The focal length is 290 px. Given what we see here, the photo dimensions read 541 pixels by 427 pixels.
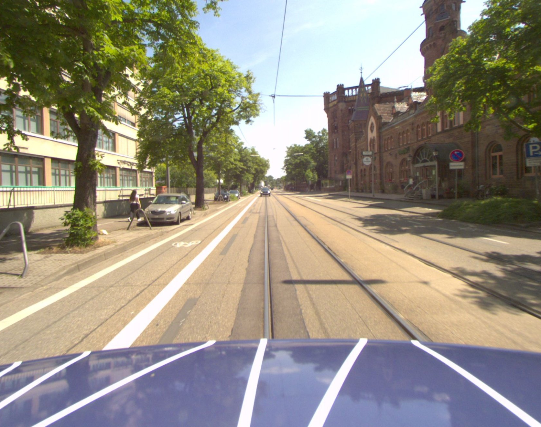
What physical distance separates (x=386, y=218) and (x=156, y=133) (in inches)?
572

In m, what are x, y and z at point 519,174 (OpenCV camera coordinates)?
(14.79, -2.35, 17.70)

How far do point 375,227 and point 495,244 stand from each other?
13.6ft

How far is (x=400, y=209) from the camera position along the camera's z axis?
64.1 ft

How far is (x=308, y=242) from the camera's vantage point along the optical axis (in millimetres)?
9089

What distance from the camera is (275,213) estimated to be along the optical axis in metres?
19.3

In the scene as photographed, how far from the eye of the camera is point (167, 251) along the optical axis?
8.48 meters

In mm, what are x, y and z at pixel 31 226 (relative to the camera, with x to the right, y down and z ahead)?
(-9049, 487, 11034)

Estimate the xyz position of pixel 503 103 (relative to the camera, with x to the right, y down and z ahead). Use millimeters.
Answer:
(10195, -4828, 12820)

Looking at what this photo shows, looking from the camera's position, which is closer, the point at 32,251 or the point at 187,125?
the point at 32,251

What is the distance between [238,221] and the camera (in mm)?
15075

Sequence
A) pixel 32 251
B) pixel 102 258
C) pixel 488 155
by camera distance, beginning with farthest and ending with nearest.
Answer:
pixel 488 155 > pixel 32 251 > pixel 102 258

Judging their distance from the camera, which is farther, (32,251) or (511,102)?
(511,102)

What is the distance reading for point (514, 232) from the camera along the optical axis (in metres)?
10.2

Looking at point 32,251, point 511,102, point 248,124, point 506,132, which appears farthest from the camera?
point 248,124

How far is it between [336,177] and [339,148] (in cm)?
679

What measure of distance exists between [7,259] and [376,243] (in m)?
9.67

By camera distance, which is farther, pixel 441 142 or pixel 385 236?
pixel 441 142

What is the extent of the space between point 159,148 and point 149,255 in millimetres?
14992

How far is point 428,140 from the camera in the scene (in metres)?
26.7

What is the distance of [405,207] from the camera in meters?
20.2

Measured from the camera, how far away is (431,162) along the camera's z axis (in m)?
24.8

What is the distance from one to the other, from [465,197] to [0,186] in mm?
32329
